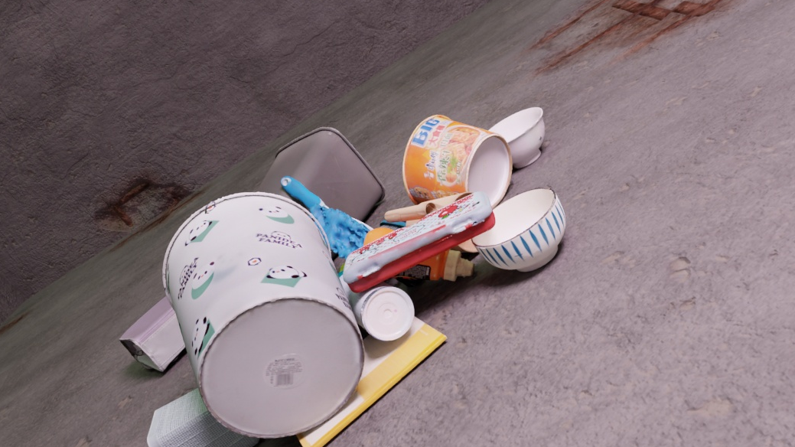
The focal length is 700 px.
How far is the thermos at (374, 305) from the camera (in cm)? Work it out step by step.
Edge pixels: (342, 276), (408, 331)
Actual size across the view ≈ 11.7 cm
Apparent size = √((408 − 342)² + (331 − 276)²) = 86 px
Depth = focal length × actual size / apparent size = 700 × 11.7 / 86 = 95.2 cm
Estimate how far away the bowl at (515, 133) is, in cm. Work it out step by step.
Edge pixels: (500, 136), (542, 109)
Actual size across the view ≈ 8.1 cm
Apparent size = √((542 − 500)² + (136 − 109)²) = 50 px
Depth = focal length × actual size / apparent size = 700 × 8.1 / 50 = 113.4 cm
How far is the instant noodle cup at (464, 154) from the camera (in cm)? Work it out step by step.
Edge pixels: (403, 160), (512, 160)
Actual size across the view ≈ 16.7 cm
Apparent size = 512 − 403 = 109 px
Depth = focal length × actual size / apparent size = 700 × 16.7 / 109 = 107.2 cm
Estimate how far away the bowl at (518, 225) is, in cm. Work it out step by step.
Edge pixels: (472, 239), (562, 239)
Actual size across the view ≈ 11.1 cm
Apparent size = 562 − 472 = 90 px
Depth = focal length × actual size / apparent size = 700 × 11.1 / 90 = 86.3 cm
